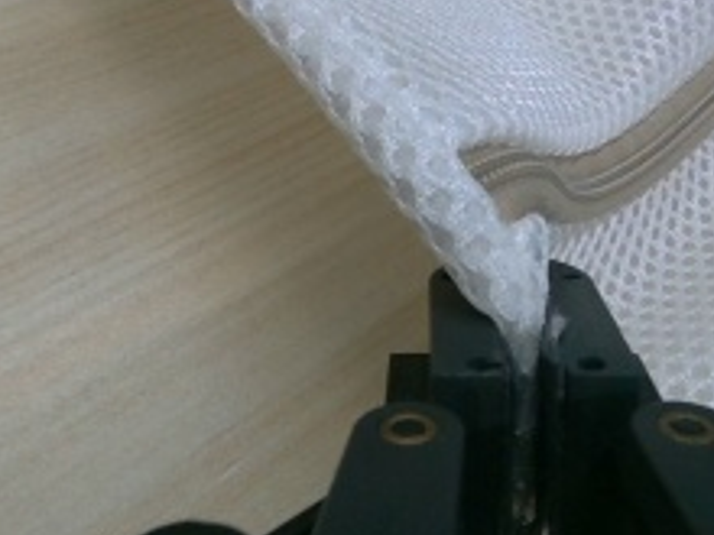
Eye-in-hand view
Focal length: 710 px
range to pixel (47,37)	0.137 metres
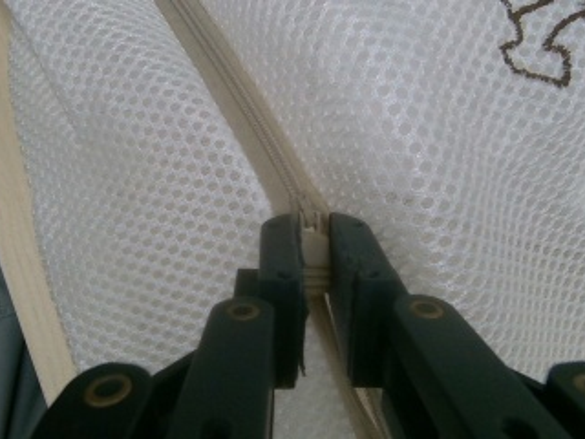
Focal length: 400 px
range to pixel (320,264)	0.092 metres
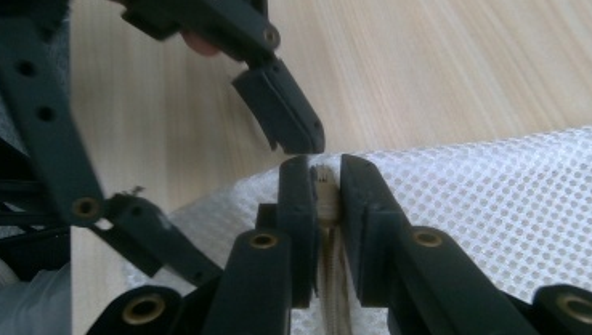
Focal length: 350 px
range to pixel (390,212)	0.069 metres
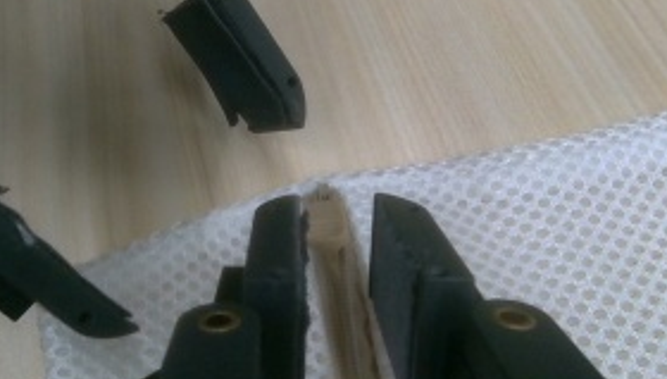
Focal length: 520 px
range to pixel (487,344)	0.063 metres
